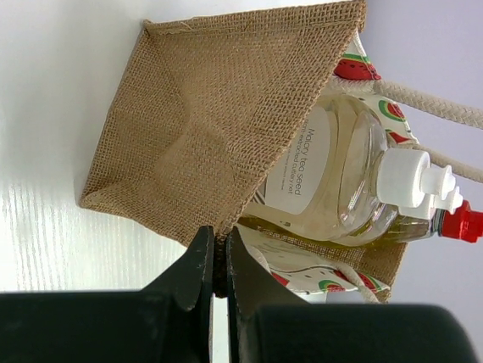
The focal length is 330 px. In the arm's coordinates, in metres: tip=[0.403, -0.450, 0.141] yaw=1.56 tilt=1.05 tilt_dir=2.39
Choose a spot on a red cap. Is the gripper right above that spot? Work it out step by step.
Red cap: pixel (463, 225)
Spot straight below the gripper: (166, 221)
Error right in the picture ≈ 0.181 m
Error up in the picture ≈ -0.021 m
Picture right, in the arm's axes = (cos(yaw), sin(yaw)) = (cos(1.56), sin(1.56)) = (0.011, 1.000)
Picture up, in the arm's axes = (-sin(yaw), cos(yaw)) = (-1.000, 0.011)
Move = error right × picture right + error up × picture up = 0.181 × (0.011, 1.000) + (-0.021) × (-1.000, 0.011) = (0.023, 0.181) m
Goal = tip + move = (0.403, -0.450) + (0.023, 0.181) = (0.426, -0.269) m
Length of the move = √(0.023² + 0.181²) = 0.182 m
Lined up (within 0.02 m)? 0.182 ≥ 0.02, so no
